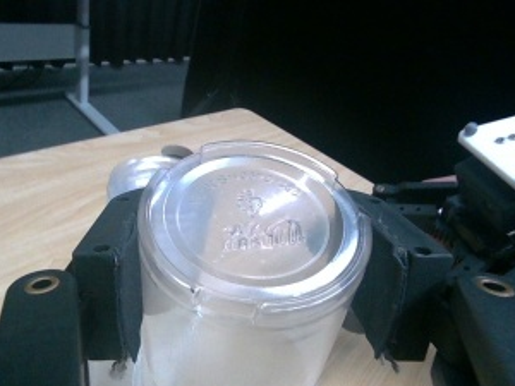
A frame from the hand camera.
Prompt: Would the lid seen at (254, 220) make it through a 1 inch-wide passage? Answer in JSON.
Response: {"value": false}

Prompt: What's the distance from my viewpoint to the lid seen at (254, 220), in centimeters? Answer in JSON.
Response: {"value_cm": 9.1}

